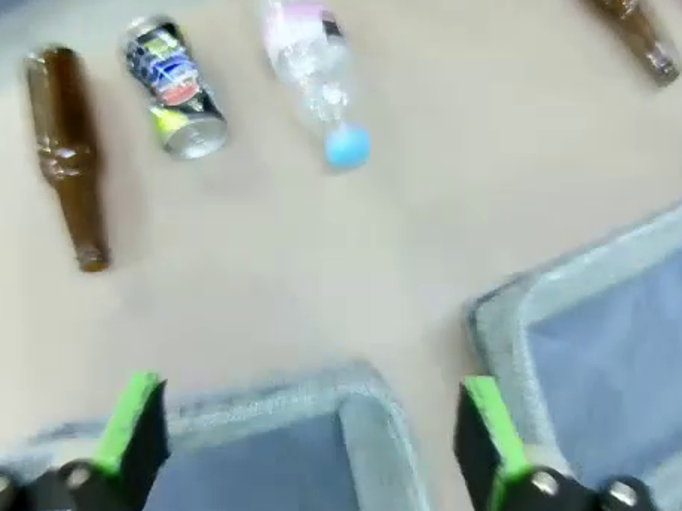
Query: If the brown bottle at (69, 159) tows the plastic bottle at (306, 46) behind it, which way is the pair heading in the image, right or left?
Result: left
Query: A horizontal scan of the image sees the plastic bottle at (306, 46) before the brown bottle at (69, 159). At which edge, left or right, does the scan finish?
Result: left
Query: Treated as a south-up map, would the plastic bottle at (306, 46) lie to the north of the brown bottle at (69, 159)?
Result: no
